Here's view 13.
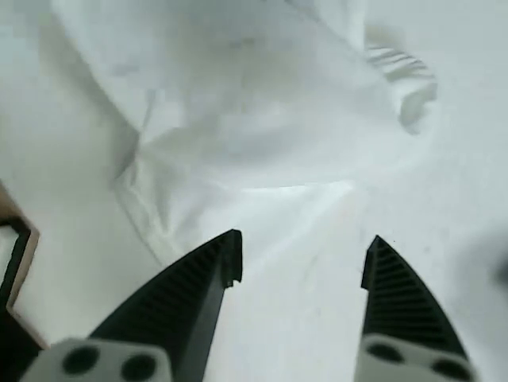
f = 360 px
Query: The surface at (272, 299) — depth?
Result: 265 mm.
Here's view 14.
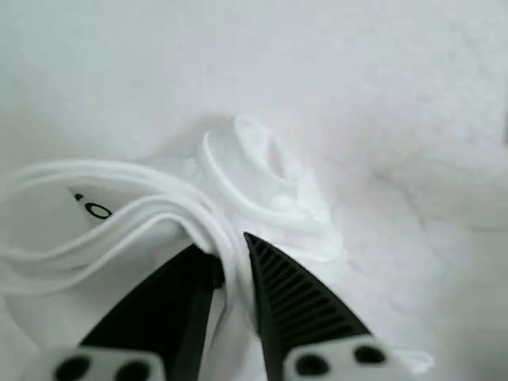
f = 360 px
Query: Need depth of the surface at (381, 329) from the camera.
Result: 205 mm.
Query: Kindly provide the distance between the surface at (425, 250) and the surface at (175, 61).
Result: 167 mm.
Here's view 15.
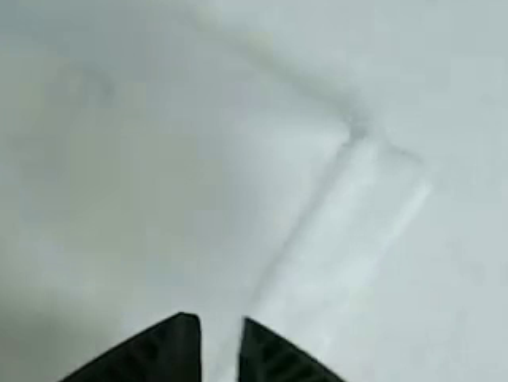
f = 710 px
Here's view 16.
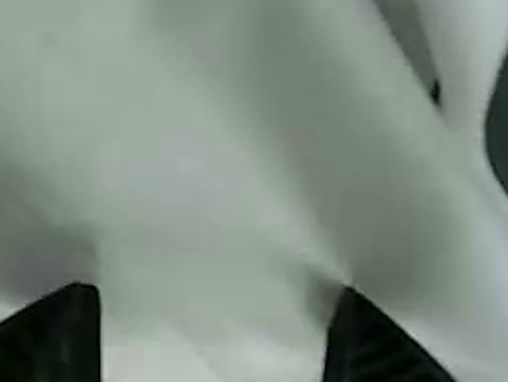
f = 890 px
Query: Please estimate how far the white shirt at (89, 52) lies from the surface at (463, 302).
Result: 73 mm.
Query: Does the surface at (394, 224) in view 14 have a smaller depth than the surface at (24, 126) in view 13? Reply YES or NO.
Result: YES.
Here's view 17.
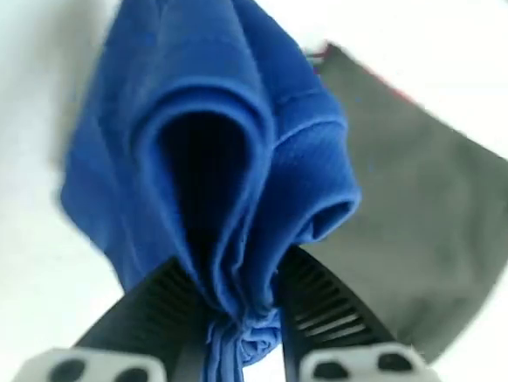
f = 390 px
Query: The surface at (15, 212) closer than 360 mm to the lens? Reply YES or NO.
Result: YES.
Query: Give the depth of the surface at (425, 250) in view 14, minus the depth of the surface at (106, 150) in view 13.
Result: -50 mm.
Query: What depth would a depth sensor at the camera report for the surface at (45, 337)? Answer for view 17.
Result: 236 mm.
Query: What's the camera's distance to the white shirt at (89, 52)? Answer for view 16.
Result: 133 mm.
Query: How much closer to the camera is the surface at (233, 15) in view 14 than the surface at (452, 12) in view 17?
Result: 102 mm.
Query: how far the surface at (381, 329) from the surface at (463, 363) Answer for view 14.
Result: 52 mm.
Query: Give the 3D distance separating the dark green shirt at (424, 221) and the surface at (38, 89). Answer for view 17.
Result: 269 mm.
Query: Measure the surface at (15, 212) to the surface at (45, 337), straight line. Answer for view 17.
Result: 75 mm.
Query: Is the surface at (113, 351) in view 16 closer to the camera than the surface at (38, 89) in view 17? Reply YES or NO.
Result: YES.
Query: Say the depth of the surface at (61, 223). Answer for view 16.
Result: 140 mm.
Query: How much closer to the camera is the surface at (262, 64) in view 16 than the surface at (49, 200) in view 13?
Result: 109 mm.
